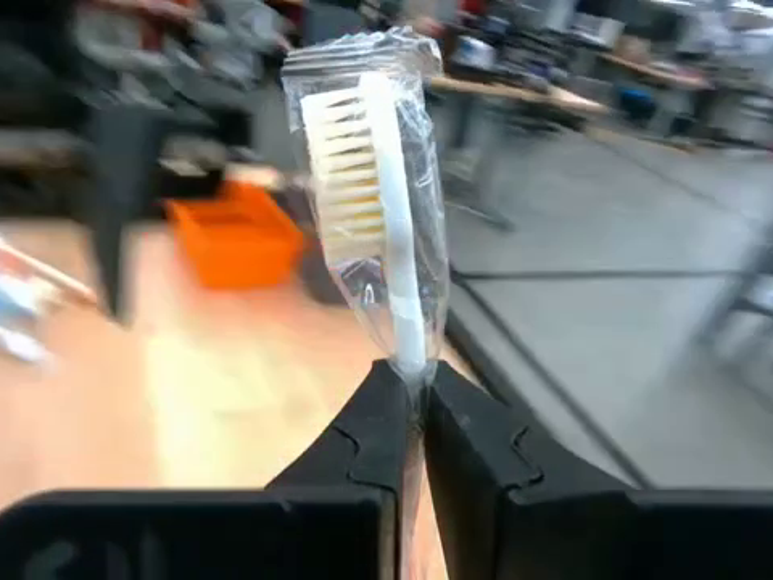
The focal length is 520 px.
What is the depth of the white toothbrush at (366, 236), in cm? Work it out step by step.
True span ~ 1.5 cm
Endpoints: (323, 243), (412, 230)
Span in the image = sqrt((412 - 323)**2 + (243 - 230)**2) = 90 px
Distance = focal length * true span / span in the image = 520 * 1.5 / 90 = 8.7 cm
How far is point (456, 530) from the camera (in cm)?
7.5
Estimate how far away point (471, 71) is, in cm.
256.2
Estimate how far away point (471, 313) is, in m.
2.24
